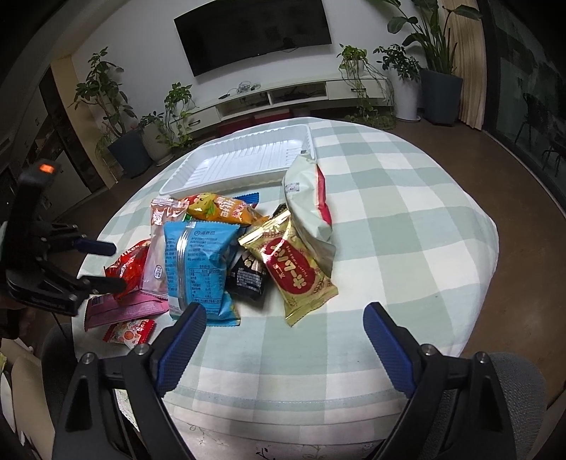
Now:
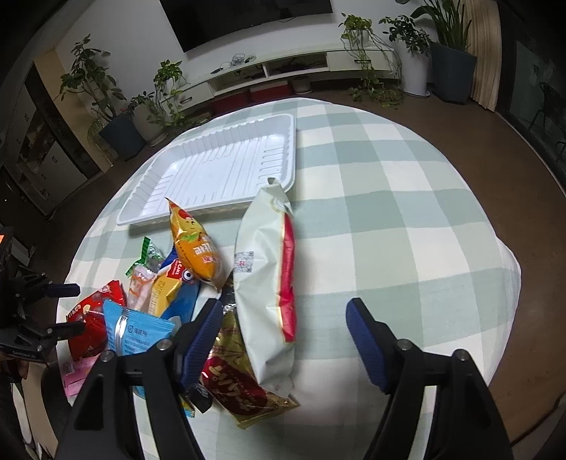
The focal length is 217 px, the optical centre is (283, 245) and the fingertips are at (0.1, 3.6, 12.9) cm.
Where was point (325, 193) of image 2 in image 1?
[336, 171]
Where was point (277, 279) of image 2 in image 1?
[315, 197]
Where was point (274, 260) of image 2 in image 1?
[313, 187]
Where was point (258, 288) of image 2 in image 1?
[303, 201]
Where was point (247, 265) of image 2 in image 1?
[296, 189]
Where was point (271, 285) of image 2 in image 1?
[312, 200]
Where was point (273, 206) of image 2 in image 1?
[308, 161]
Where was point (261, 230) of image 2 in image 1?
[302, 172]
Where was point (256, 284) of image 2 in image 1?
[302, 198]
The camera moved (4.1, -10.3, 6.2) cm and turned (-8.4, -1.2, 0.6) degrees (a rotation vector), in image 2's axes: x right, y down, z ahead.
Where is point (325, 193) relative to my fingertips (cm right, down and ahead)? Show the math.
Same point in image 1: (336, 171)
Lens distortion: too large to triangulate
Depth: about 22.5 cm
Right of the camera: about 4.5 cm
Down from the camera: about -5.6 cm
Offset = (right, down, depth) - fingertips = (4.5, -5.6, 22.5) - (0.1, 3.6, 12.9) = (4.4, -9.2, 9.6) cm
Between the fingers? no
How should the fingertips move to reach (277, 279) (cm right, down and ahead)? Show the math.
Same point in image 1: (315, 197)
Lens distortion: small
Corrected for the turn = (315, 197) rotated by (8.4, 1.2, -0.6) degrees = (321, 162)
Parallax in y = 162 - 279 = -117 px
Pixels from centre = 162 - 245 = -83 px
Depth = (focal length * move down - pixels from centre * move ahead) / parallax = (217 * (-10.3) - (-83) * 6.2) / (-117) = (-2235.1 - (-514.6)) / (-117) = -1720.5 / (-117) = 14.7 cm
Right of the camera = (x - centre x) * depth / focal length = (277 - 283) * 14.7 / 217 = -0.4 cm
Down from the camera = (y - centre y) * depth / focal length = (279 - 245) * 14.7 / 217 = 2.3 cm
Offset = (right, down, depth) - fingertips = (-0.4, 2.3, 14.7) - (0.1, 3.6, 12.9) = (-0.5, -1.3, 1.8) cm
Between the fingers? no
